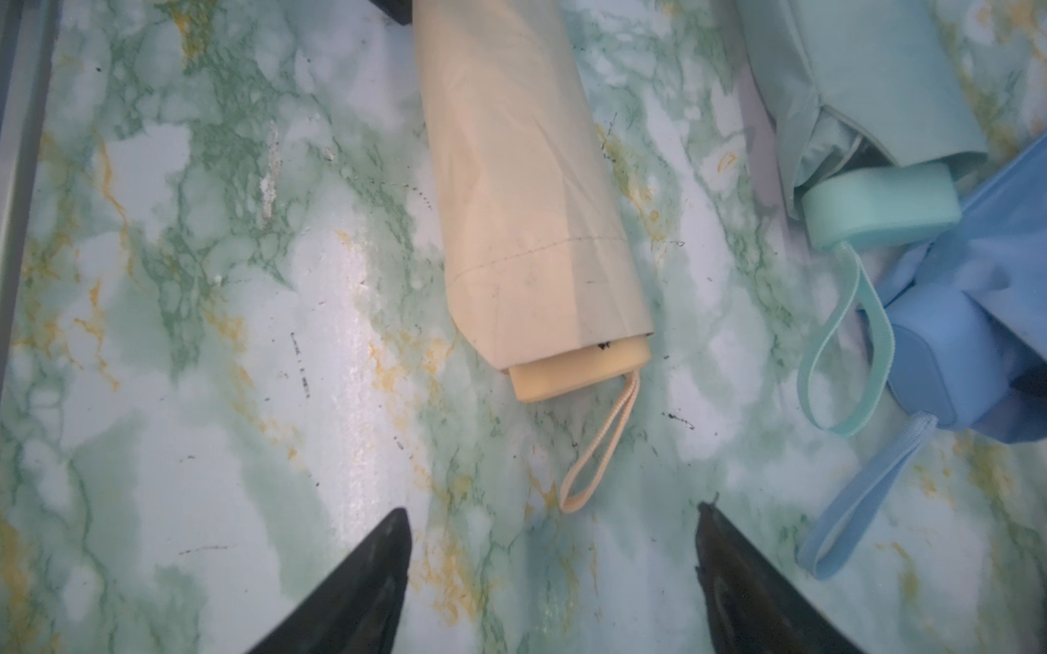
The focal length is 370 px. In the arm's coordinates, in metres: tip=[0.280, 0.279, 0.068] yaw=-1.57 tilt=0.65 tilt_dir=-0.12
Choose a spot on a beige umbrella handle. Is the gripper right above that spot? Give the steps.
Beige umbrella handle: pixel (578, 371)
Spot straight below the gripper: (532, 476)
Offset right in the picture ≈ 0.013 m
Offset up in the picture ≈ 0.039 m
Picture right, in the arm's axes = (cos(yaw), sin(yaw)) = (cos(-1.57), sin(-1.57)) = (0.001, -1.000)
Picture up, in the arm's axes = (-sin(yaw), cos(yaw)) = (1.000, 0.001)
Move = offset right × picture right + offset up × picture up = 0.013 × (0.001, -1.000) + 0.039 × (1.000, 0.001) = (0.039, -0.013) m
Target = tip + move = (0.280, 0.279) + (0.039, -0.013) = (0.319, 0.266) m
Distance to move = √(0.039² + (-0.013)²) = 0.041 m
Lined up (within 0.02 m)? 0.041 ≥ 0.02, so no
